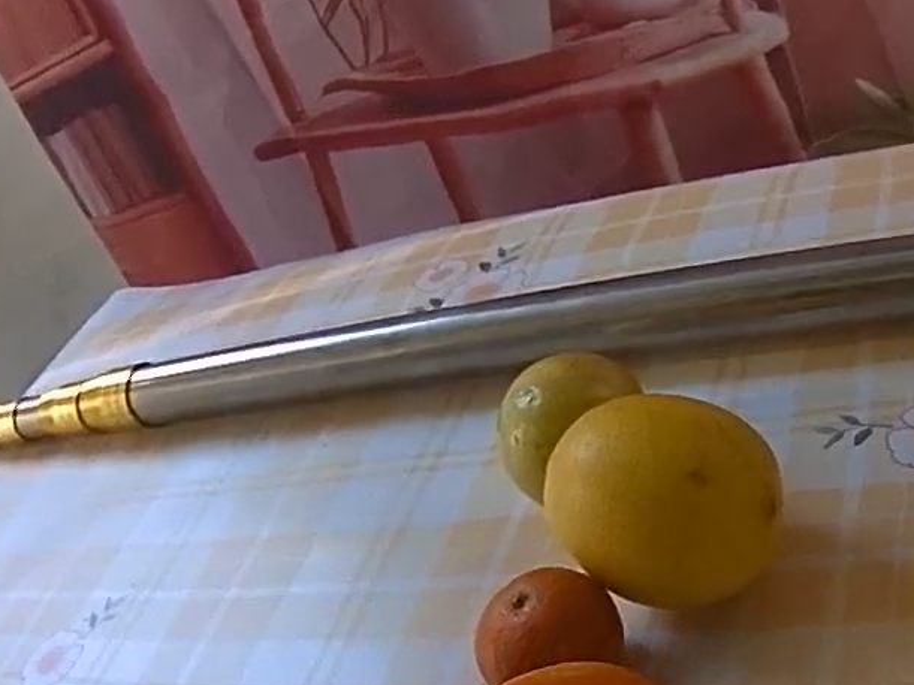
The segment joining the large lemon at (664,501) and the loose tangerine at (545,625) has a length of 1.6 inches.
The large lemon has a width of 2.4 inches.
